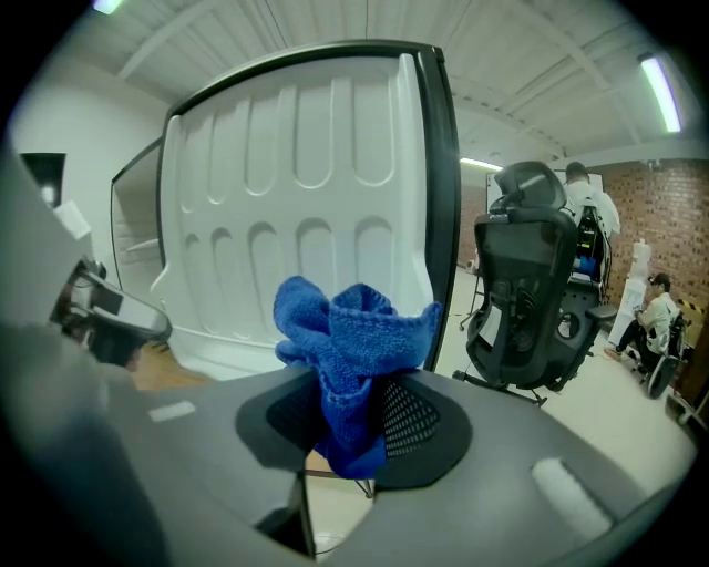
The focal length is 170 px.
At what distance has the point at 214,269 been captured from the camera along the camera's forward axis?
0.178 m

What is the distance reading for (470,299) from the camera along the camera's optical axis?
203.2cm

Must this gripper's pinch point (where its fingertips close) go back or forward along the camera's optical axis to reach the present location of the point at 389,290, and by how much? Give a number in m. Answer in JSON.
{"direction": "forward", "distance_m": 0.066}

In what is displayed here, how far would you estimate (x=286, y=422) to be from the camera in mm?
62

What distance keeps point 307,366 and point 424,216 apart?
0.140 metres

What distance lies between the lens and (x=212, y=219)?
160 mm

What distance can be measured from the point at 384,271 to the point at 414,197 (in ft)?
0.246

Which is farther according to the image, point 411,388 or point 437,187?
point 437,187

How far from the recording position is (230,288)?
7.23 inches

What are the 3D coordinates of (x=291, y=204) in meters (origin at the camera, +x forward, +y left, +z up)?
(0.152, 0.066, 0.075)

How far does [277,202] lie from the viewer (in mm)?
152

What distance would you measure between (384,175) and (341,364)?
0.155 meters

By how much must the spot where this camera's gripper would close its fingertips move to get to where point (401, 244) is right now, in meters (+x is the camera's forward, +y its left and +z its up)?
(0.050, -0.049, 0.088)

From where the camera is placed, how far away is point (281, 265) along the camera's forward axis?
171 millimetres

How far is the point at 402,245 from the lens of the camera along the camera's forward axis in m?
0.157

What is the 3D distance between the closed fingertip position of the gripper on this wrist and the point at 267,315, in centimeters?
13.3

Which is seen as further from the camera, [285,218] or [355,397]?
[285,218]

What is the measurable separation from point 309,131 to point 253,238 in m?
0.127

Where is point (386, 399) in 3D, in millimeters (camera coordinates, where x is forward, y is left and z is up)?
(89, -17, -73)

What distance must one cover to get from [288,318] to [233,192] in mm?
168

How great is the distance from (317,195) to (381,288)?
113mm

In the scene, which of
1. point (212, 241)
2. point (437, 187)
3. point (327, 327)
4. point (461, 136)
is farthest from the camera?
point (461, 136)

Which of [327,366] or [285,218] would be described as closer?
[327,366]

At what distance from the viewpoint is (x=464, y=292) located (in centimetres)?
216.6

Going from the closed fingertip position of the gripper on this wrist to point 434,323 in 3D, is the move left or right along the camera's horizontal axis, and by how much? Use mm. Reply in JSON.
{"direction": "right", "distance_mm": 49}

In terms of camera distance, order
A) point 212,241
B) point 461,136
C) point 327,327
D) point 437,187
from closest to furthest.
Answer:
point 327,327, point 437,187, point 212,241, point 461,136

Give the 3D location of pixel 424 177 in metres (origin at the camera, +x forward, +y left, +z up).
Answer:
(0.123, -0.056, 0.086)
